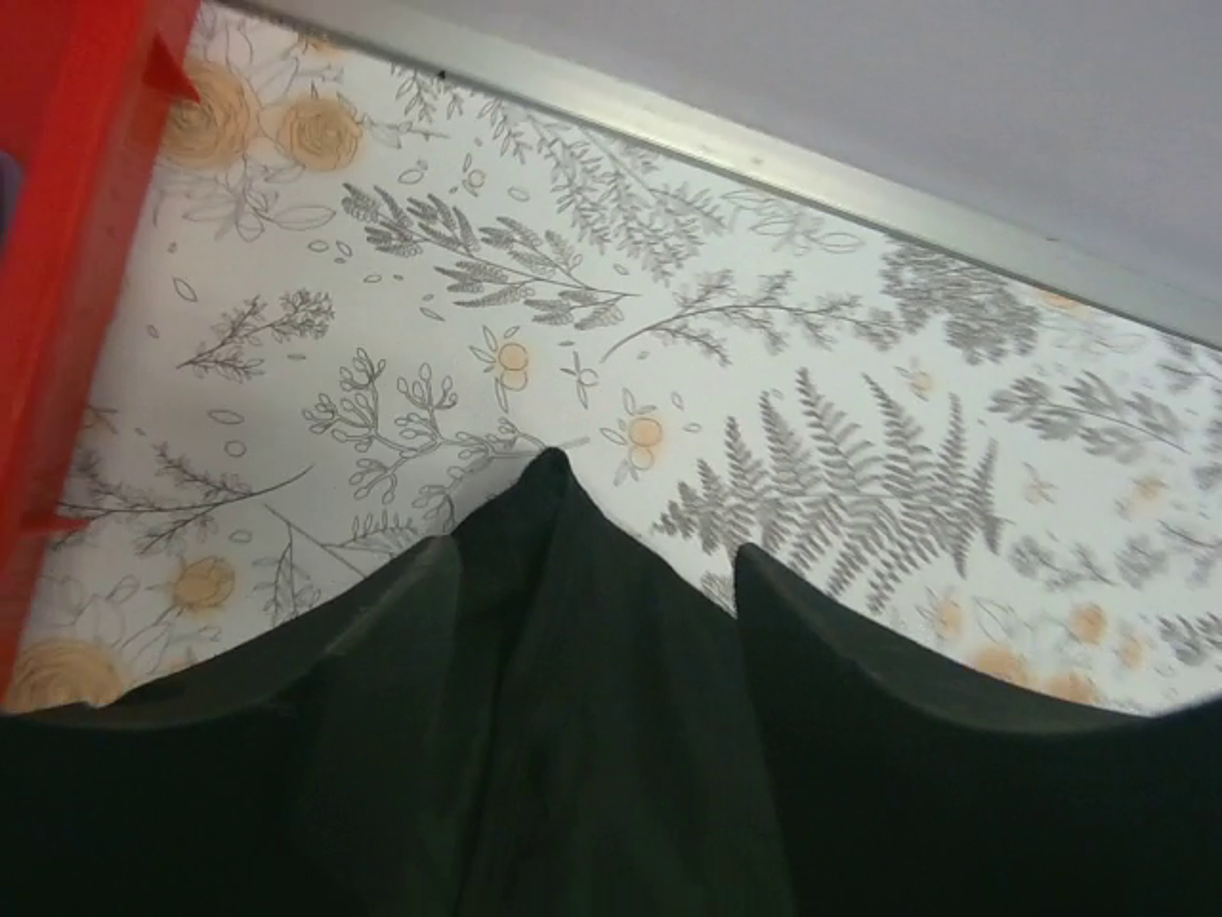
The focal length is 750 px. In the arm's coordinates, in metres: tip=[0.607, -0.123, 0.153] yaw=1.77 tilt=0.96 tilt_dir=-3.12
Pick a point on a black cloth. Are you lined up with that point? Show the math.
Black cloth: at (524, 725)
Spot straight below the gripper: (506, 534)
Offset right in the image ≈ 0.009 m
Offset up in the image ≈ -0.071 m
Image right, in the arm's axes = (cos(yaw), sin(yaw)) = (cos(1.77), sin(1.77)) = (-0.198, 0.980)
Image up, in the arm's axes = (-sin(yaw), cos(yaw)) = (-0.980, -0.198)
Move = offset right · image right + offset up · image up = 0.009 · (-0.198, 0.980) + (-0.071) · (-0.980, -0.198) = (0.068, 0.023) m
New position = tip + move = (0.607, -0.123) + (0.068, 0.023) = (0.675, -0.100) m
Distance to move = √(0.068² + 0.023²) = 0.072 m
Lined up (within 0.02 m)? 0.072 ≥ 0.02, so no
